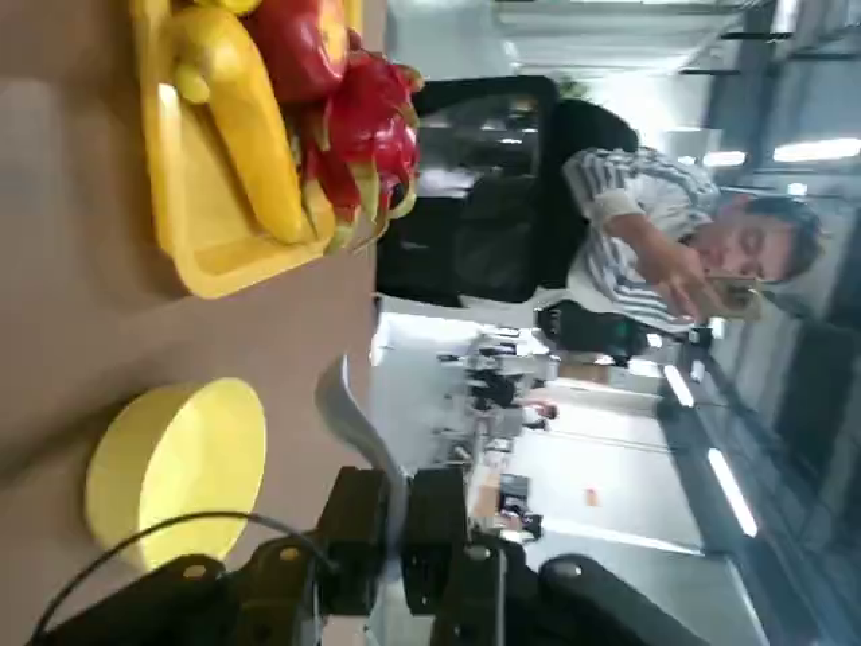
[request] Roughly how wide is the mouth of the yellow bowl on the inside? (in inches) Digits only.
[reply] 4.4
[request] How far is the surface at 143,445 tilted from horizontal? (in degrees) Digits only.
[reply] 73
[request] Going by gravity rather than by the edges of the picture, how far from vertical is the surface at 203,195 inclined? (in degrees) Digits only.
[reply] 88
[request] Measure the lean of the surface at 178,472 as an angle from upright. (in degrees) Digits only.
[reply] 70
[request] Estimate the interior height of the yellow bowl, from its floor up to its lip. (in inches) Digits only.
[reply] 1.7
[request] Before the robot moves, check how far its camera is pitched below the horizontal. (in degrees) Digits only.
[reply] 13
